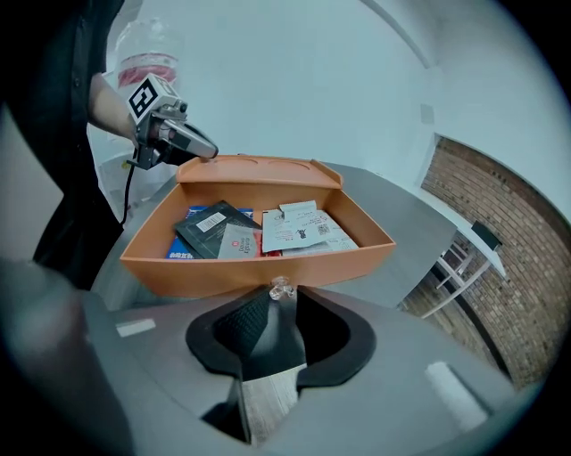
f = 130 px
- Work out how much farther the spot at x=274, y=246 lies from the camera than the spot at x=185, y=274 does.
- 55 millimetres
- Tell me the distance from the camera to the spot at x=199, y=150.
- 196 millimetres
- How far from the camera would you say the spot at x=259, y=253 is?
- 147 millimetres
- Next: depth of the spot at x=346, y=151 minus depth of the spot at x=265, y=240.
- 651 millimetres
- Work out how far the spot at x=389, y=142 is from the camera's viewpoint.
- 853 millimetres
